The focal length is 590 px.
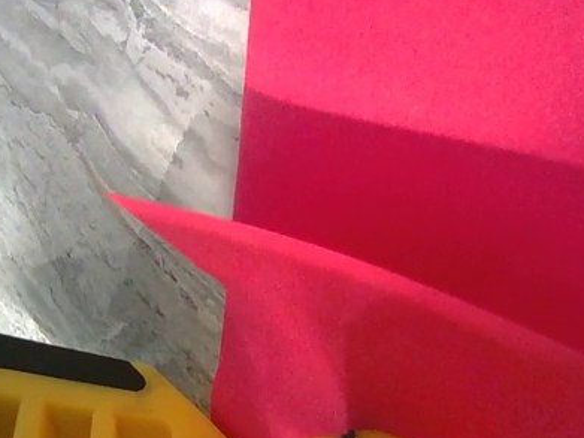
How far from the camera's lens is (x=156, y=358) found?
0.420 ft

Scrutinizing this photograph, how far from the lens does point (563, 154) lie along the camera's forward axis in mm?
62

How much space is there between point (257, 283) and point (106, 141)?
1.81 inches

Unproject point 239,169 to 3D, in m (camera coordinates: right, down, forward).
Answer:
(-0.008, -0.008, 0.095)

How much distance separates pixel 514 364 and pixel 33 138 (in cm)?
11.5

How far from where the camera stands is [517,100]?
0.209 ft

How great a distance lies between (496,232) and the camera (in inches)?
2.71

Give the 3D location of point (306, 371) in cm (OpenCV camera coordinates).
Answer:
(0.3, 2.5, 9.3)

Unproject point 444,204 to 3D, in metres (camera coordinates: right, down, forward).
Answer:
(0.019, -0.002, 0.072)

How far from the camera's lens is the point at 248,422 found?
108mm

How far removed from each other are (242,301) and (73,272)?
0.060 meters

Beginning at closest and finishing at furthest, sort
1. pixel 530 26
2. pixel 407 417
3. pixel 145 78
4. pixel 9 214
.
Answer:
pixel 530 26 → pixel 407 417 → pixel 145 78 → pixel 9 214

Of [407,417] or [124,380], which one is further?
[124,380]

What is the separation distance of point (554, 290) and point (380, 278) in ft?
0.078

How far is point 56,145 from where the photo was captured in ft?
0.432

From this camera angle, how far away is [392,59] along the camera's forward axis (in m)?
0.073

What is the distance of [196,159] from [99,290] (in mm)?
51

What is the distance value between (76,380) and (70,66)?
61 mm

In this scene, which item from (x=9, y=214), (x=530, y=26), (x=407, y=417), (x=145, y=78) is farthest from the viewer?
(x=9, y=214)

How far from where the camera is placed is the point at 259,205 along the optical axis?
9.4cm

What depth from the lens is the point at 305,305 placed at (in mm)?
90

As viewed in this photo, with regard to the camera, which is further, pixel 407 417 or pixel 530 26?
pixel 407 417
